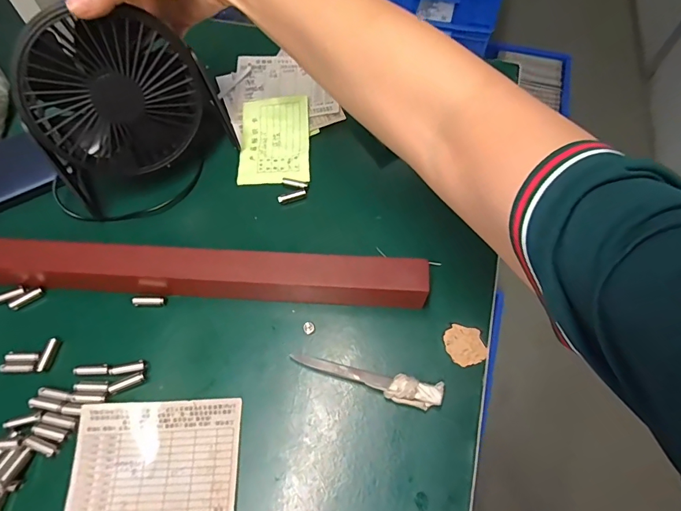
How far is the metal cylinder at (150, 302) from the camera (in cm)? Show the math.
Opposite edges: (131, 301), (165, 301)
Physical span ≈ 2.7 cm
Span in pixels = 165 - 131 = 34 px
Focal length ≈ 410 px
Depth = focal length · physical span / span in pixels = 410 · 2.7 / 34 = 32.6 cm
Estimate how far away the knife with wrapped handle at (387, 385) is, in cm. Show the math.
Opposite edges: (289, 357), (444, 390)
Physical span ≈ 10.9 cm
Span in pixels = √((444 - 289)² + (390 - 357)²) = 158 px
Depth = focal length · physical span / span in pixels = 410 · 10.9 / 158 = 28.3 cm
